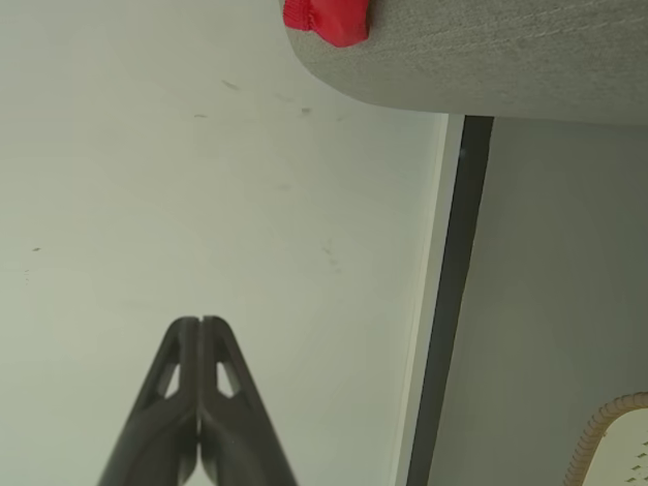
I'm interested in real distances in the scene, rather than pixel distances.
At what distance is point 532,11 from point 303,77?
0.438 meters

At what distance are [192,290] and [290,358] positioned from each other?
7.32 inches

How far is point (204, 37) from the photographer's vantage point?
57.3 cm

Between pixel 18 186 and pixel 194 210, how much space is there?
0.213 meters

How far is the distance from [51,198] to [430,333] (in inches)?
22.32

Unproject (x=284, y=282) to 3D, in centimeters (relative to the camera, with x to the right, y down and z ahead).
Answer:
(-5.4, 5.5, 69.3)

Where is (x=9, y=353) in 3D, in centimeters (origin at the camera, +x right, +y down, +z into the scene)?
(-41.9, 14.3, 59.1)

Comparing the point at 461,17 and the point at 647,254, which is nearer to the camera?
the point at 461,17

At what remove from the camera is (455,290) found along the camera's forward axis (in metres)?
0.777

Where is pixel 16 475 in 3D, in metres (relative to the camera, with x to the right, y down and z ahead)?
(-0.463, 0.349, 0.642)

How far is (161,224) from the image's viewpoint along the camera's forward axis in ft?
2.014

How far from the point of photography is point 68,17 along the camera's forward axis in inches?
20.44

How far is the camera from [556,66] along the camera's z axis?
23.1 cm

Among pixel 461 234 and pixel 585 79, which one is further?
pixel 461 234

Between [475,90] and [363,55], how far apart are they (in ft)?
0.264

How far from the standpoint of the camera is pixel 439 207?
720mm

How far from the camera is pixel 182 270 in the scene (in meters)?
0.640

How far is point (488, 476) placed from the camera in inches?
28.43

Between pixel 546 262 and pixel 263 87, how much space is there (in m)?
0.388

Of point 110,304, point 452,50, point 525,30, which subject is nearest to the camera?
point 525,30

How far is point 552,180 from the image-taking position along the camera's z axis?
63.5 centimetres

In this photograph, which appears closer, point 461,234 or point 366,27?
point 366,27

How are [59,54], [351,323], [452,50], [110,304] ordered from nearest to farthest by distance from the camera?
[452,50]
[59,54]
[110,304]
[351,323]
